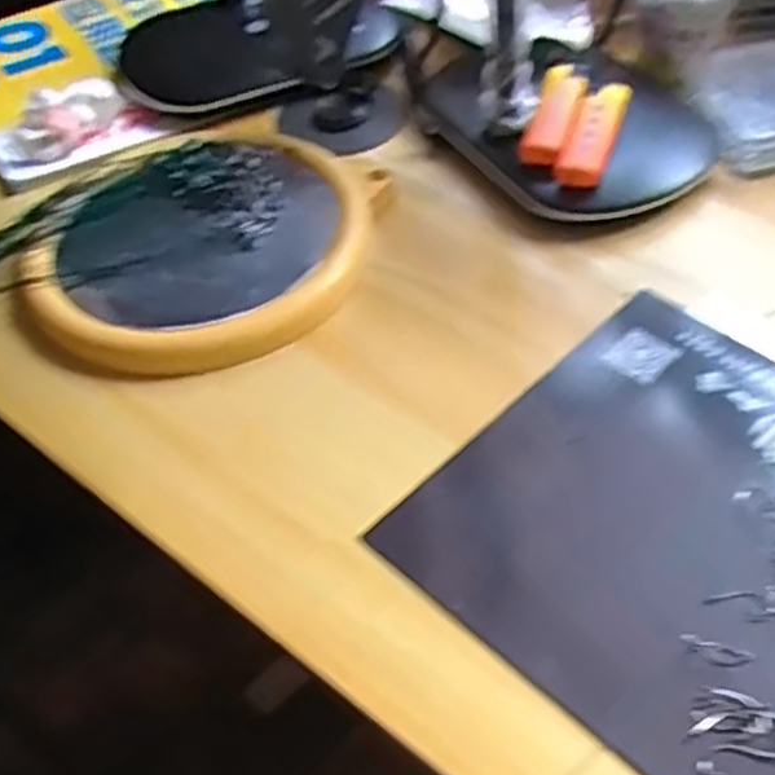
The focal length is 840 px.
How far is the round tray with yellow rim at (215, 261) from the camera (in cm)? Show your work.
Edge pixels: (68, 361), (378, 171)
Physical size ≈ 19.8 cm
Apparent size = √((378 − 68)² + (361 − 171)²) = 364 px
Distance = focal length × physical size ÷ apparent size = 840 × 19.8 ÷ 364 = 45.7 cm
